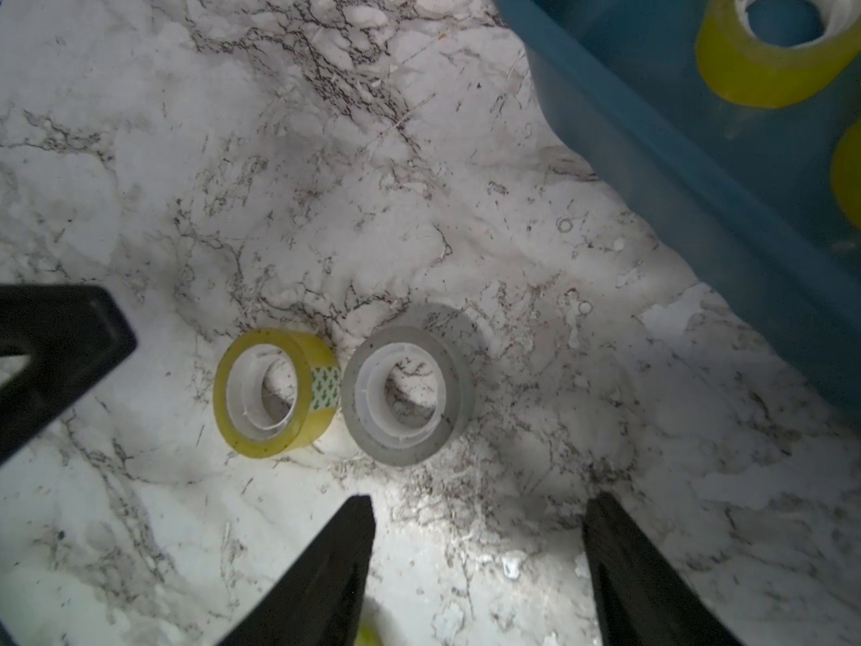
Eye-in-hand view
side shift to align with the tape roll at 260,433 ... 9.1 cm to the left.
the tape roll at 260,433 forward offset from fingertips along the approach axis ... 4.9 cm.
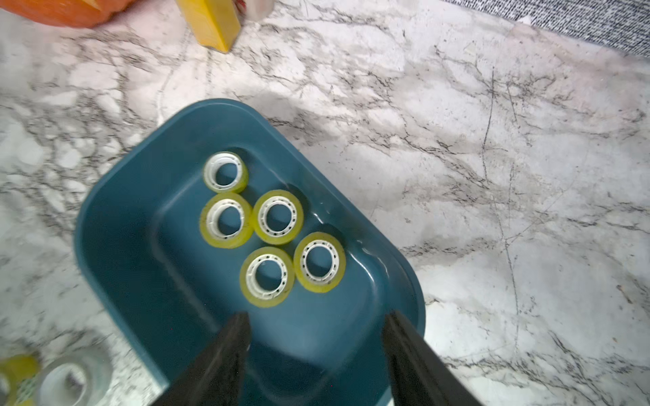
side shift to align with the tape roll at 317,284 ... 0.2 cm to the left.
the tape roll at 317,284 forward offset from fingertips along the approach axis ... 8.7 cm.
